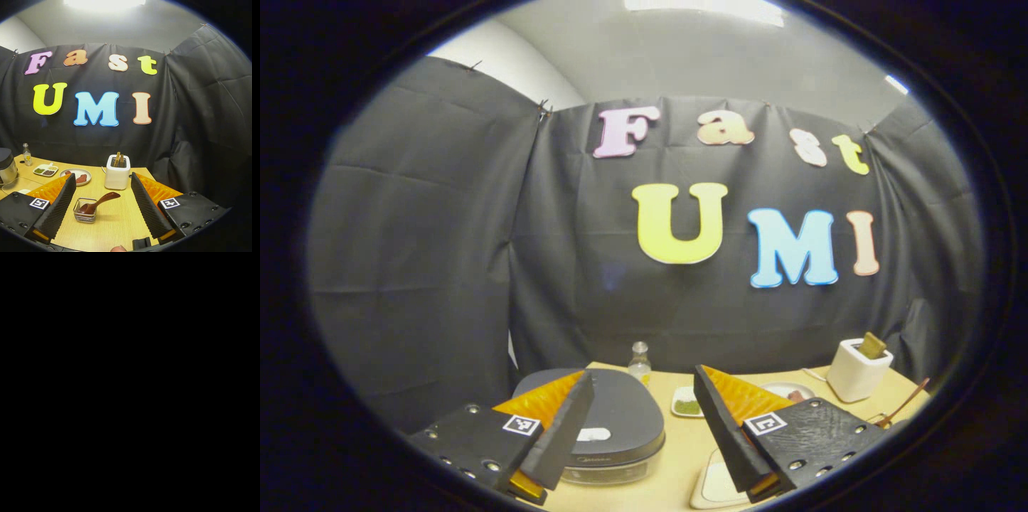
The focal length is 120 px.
depth to pixel <171, 111> - 37.5 inches
pixel <171, 111>–pixel <89, 126> distance - 28.3 inches
shallower of pixel <20, 111> and pixel <172, 61> - pixel <20, 111>
distance between pixel <82, 135> and pixel <20, 111> - 25.2 inches
3D dist pixel <172, 61> to pixel <125, 105> - 32.1 inches
